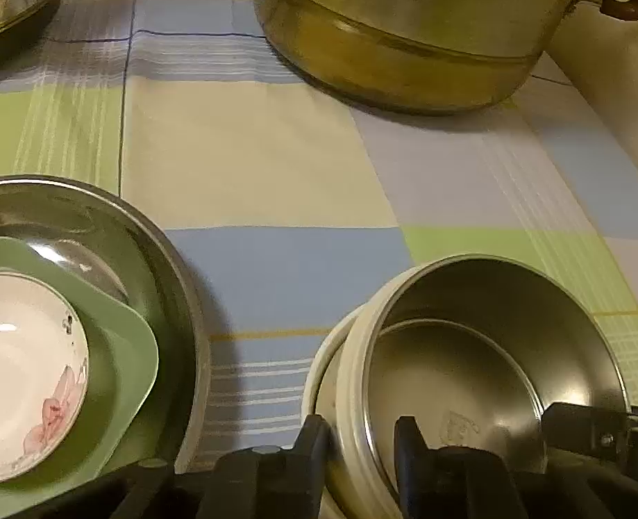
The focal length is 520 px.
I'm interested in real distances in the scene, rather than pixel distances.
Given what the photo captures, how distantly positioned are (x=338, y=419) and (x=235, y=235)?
0.171m

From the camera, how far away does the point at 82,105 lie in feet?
1.089

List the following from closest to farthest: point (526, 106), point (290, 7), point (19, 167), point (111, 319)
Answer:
point (111, 319)
point (19, 167)
point (290, 7)
point (526, 106)

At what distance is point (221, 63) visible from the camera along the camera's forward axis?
38.8 centimetres

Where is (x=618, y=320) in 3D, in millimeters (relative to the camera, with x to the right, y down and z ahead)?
(206, 40, 313)

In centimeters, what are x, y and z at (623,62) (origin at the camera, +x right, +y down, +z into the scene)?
(31.7, -21.8, 45.2)

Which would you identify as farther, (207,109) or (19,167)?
(207,109)

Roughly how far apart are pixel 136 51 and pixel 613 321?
0.415 meters

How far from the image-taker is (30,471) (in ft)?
0.603

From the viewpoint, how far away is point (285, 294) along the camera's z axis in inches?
10.75

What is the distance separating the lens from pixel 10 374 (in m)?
0.207

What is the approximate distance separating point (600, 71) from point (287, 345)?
1.541ft

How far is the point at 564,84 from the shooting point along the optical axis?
50.5cm

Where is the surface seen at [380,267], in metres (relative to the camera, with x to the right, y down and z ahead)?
(0.035, 0.004, 0.297)

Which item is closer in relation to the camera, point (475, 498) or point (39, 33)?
point (475, 498)

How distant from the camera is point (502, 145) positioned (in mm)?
399

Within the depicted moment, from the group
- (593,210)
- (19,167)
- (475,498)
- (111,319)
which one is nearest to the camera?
(475,498)

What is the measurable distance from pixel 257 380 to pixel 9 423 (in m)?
0.122

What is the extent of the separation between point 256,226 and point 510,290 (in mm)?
159

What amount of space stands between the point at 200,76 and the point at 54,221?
0.609ft

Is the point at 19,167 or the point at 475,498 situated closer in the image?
the point at 475,498

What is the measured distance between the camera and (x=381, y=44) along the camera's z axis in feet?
1.078

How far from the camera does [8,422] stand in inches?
7.68
